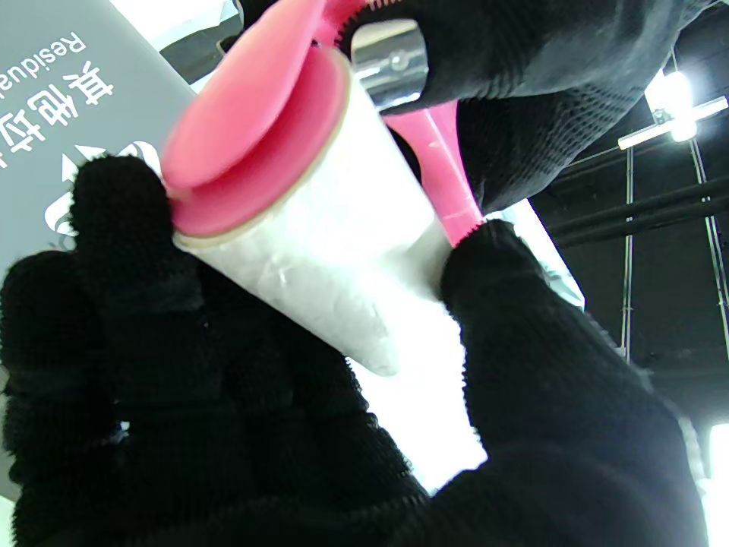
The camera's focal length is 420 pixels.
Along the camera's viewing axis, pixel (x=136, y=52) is 25 cm out.
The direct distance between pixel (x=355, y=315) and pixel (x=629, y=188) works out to 421 cm.
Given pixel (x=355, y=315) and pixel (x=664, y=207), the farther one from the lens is pixel (x=664, y=207).
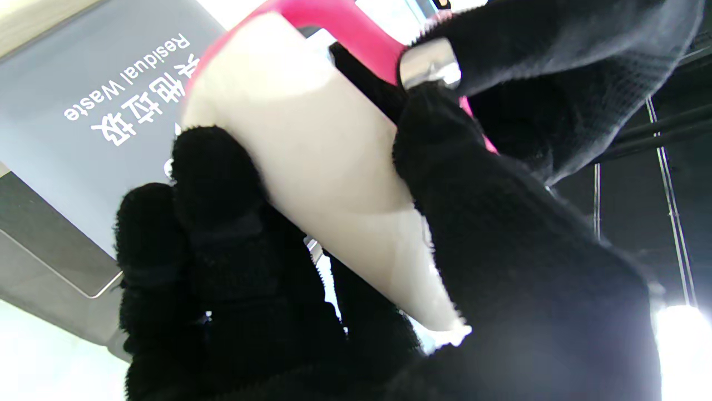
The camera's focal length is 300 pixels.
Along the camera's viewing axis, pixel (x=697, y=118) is 248 cm out.
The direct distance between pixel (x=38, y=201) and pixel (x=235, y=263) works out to 45 cm.
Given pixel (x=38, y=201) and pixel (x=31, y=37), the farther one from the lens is pixel (x=38, y=201).
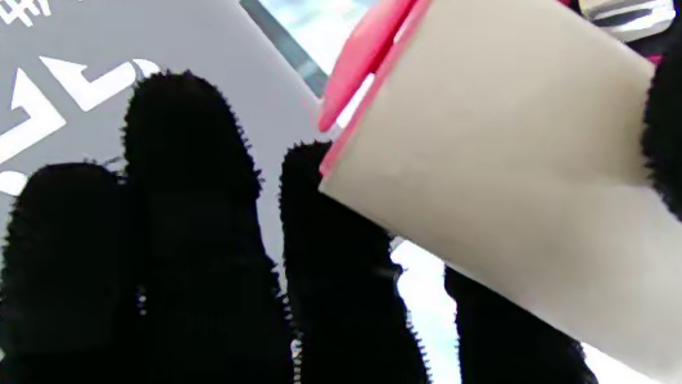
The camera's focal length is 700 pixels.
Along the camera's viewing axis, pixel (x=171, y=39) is 30 cm out.
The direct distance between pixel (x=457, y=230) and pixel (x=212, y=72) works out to 23 cm.
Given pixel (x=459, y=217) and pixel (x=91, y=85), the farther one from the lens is pixel (x=91, y=85).
